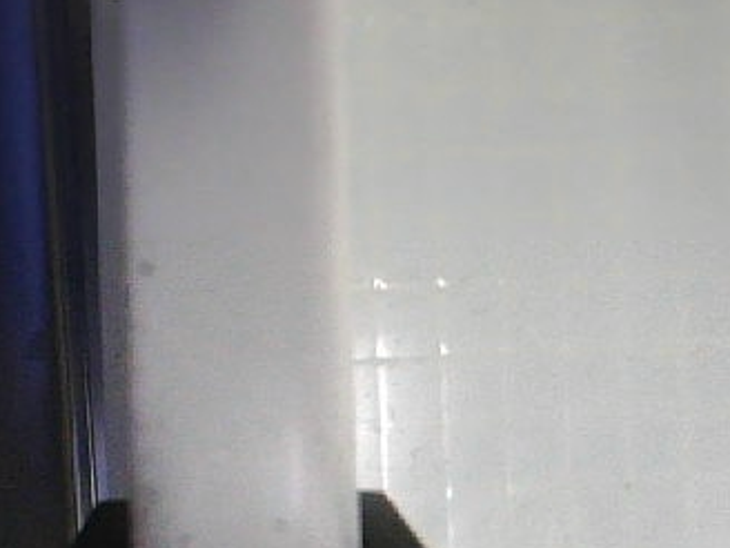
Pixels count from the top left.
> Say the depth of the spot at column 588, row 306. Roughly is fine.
About 31cm from the camera.
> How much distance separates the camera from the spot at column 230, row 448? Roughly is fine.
I'd estimate 9cm.
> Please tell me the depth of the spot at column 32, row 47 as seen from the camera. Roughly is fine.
It's 33cm away.
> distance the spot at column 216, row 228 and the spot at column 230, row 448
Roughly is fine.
It comes to 2cm.
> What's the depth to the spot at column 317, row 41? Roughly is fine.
That's 9cm.
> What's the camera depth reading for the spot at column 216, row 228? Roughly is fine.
It's 9cm away.
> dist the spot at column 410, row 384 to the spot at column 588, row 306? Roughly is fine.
roughly 5cm
